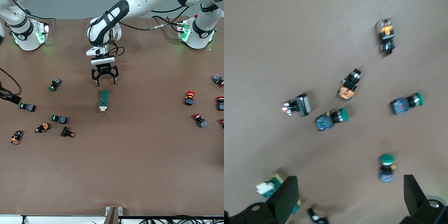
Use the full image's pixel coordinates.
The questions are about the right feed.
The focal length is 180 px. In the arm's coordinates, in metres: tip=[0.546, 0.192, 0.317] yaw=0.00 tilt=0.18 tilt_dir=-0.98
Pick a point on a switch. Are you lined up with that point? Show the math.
Switch: pixel (270, 187)
Where the gripper would land: (344, 103)
Offset right in the image ≈ -0.197 m
Offset up in the image ≈ -0.201 m
Image right, in the arm's axes = (cos(yaw), sin(yaw)) = (cos(0.00), sin(0.00)) = (1.000, 0.000)
Image up, in the arm's axes = (-sin(yaw), cos(yaw)) = (0.000, 1.000)
Move = offset right × image right + offset up × image up = -0.197 × (1.000, 0.000) + (-0.201) × (0.000, 1.000) = (-0.197, -0.201) m
Target = tip + move = (0.546, 0.192) + (-0.197, -0.201) = (0.349, -0.009) m
Distance to move = √((-0.197)² + (-0.201)²) = 0.281 m
Lined up (within 0.02 m)? 0.281 ≥ 0.02, so no
